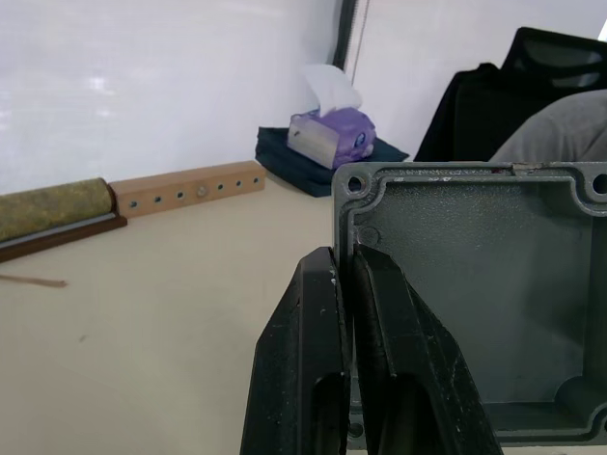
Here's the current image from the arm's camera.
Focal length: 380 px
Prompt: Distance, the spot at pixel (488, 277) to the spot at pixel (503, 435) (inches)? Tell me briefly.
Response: Roughly 1.6 in.

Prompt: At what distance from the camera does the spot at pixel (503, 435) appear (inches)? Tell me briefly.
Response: It's 3.9 in away.

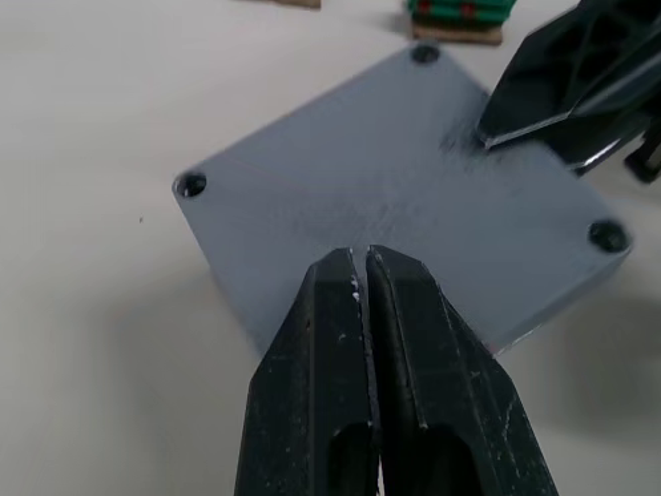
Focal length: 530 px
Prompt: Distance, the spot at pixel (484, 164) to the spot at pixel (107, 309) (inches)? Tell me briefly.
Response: Roughly 4.5 in.

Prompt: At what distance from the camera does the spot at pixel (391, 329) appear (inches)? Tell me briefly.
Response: It's 2.8 in away.

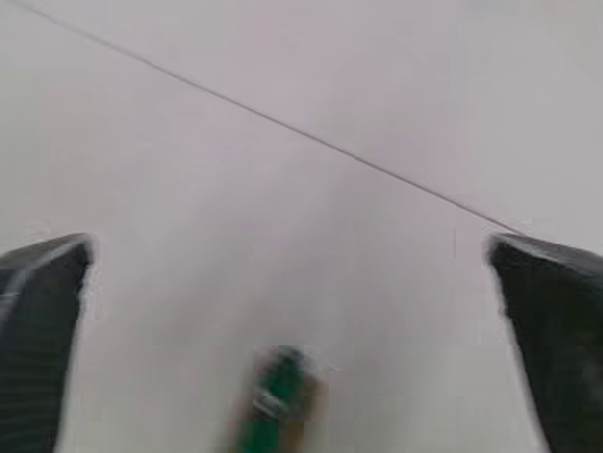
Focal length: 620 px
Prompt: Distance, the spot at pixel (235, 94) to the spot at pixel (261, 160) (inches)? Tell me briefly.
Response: Roughly 1.9 in.

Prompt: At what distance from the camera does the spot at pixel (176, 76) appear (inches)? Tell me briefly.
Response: It's 12.7 in away.

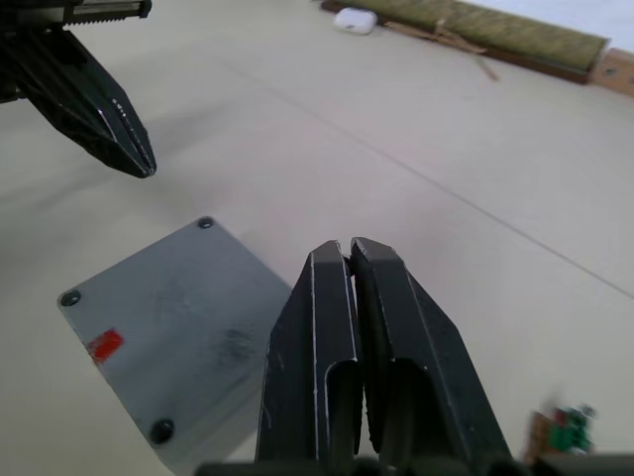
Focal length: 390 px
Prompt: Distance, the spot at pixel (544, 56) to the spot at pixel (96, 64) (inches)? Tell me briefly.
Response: Roughly 19.1 in.

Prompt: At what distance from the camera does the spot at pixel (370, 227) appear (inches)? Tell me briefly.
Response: It's 9.6 in away.

